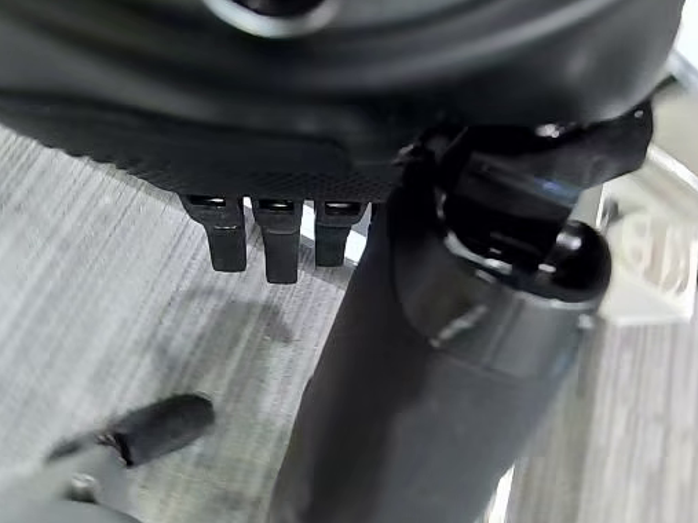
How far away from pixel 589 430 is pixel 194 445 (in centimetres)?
74.4

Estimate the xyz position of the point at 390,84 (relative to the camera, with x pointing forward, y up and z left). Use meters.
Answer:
(0.054, 0.022, -0.005)

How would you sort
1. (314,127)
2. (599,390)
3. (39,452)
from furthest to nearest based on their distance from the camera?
(599,390) → (39,452) → (314,127)

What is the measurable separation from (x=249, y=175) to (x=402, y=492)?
0.063 metres

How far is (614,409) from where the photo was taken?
0.873 m

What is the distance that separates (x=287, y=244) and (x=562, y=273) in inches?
4.68

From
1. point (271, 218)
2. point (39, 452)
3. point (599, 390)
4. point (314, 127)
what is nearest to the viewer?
point (314, 127)

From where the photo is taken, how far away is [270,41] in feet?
0.163

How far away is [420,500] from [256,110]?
0.072 meters

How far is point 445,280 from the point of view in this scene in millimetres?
61

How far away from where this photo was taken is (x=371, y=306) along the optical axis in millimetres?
71

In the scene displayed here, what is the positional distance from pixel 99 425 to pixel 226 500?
0.197m

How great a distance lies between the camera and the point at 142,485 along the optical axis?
52.8 centimetres

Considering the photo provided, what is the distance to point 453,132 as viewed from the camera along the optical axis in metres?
0.064

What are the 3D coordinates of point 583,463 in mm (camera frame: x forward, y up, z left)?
(811, -389, -450)

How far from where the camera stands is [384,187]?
78mm

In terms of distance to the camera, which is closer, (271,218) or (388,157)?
(388,157)

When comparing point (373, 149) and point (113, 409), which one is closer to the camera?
point (373, 149)

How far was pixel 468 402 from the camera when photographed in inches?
2.54

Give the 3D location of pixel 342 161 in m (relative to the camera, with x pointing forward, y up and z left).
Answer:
(0.066, 0.016, 0.001)

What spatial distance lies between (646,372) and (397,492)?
1.092 m

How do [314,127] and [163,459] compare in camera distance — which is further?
[163,459]

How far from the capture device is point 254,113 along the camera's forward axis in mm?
56
